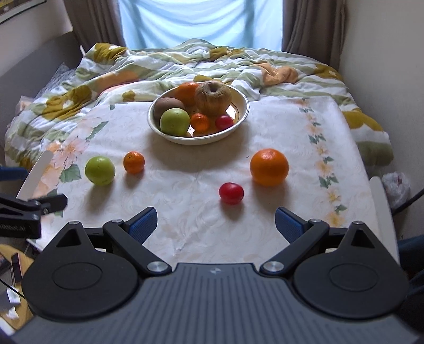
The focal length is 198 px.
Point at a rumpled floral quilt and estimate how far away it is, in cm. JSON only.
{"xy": [185, 61], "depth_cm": 100.6}
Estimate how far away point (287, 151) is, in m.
0.324
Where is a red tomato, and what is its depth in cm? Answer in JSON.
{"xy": [231, 193], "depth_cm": 25.6}
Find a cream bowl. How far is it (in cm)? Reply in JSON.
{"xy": [245, 106], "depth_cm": 36.1}
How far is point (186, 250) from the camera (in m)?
0.226
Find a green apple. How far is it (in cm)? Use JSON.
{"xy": [100, 170], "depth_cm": 27.0}
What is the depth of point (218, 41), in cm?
135.3
